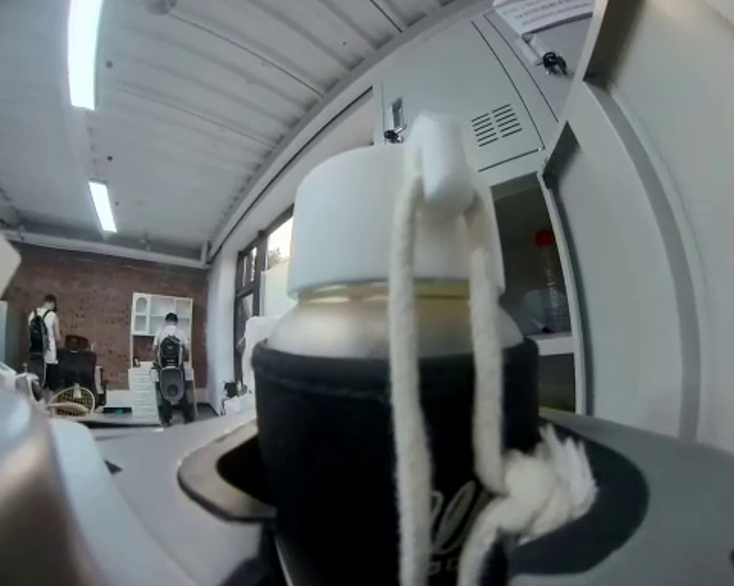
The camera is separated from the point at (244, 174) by 2.26 m.
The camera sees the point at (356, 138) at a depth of 1.53 m.
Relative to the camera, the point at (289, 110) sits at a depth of 1.54 m.
